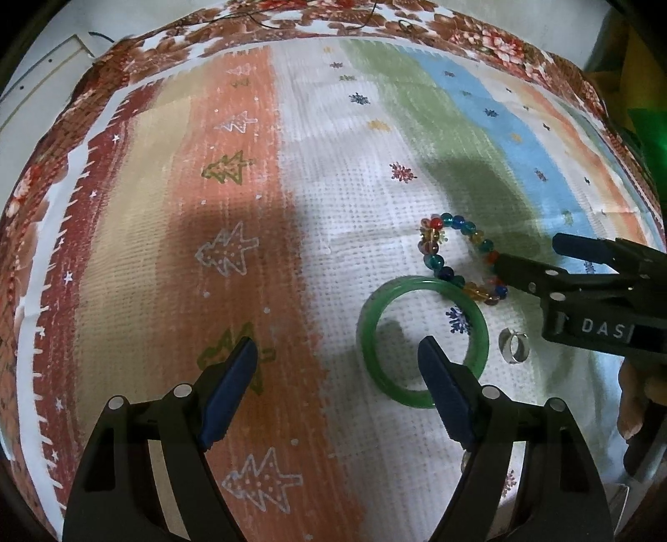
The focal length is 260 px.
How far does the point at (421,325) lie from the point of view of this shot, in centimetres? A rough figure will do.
14

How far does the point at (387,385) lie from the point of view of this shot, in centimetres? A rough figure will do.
12

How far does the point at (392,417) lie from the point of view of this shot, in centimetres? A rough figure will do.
12

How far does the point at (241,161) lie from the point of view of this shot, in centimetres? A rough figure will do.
18

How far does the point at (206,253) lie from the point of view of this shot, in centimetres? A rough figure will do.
15

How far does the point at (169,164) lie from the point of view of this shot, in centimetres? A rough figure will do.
17

